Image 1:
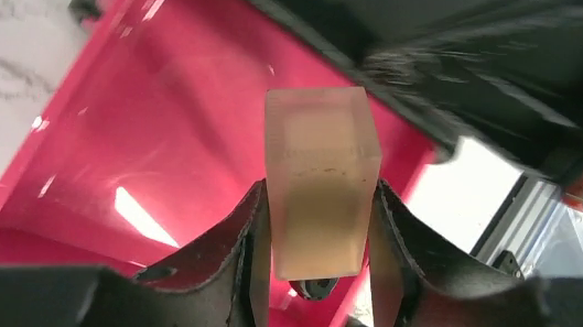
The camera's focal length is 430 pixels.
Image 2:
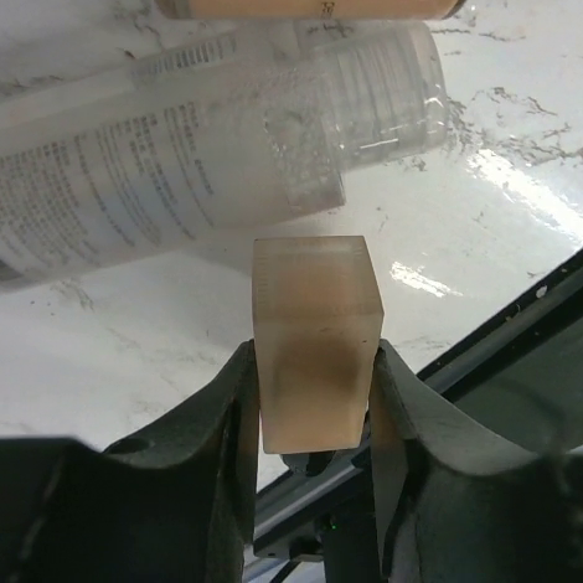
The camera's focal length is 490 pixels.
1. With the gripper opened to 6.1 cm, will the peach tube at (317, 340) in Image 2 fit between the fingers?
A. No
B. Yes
B. Yes
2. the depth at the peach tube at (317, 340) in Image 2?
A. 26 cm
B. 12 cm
B. 12 cm
